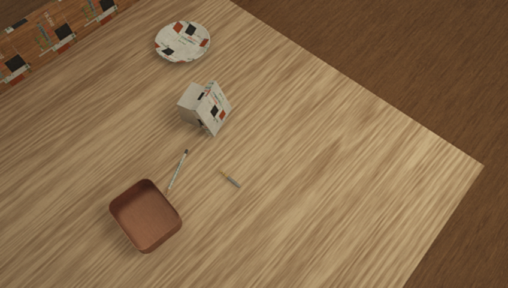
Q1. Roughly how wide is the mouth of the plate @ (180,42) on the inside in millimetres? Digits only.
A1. 168

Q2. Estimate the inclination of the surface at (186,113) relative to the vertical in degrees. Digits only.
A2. 0

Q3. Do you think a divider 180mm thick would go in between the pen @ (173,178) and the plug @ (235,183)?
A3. No

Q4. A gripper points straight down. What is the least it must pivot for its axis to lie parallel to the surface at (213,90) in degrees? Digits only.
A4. 25

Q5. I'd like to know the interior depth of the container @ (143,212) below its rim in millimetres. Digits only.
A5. 40

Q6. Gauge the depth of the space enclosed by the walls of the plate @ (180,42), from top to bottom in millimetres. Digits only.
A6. 18

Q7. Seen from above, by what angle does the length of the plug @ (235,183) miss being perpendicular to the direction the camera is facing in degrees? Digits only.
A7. 41

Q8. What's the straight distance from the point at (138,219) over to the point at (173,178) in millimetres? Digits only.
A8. 134

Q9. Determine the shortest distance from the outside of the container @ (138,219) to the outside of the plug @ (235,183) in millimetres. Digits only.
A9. 151

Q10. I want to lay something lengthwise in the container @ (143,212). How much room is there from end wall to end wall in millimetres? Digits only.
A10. 153

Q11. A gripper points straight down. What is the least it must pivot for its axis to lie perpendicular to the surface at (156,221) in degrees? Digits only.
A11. 0

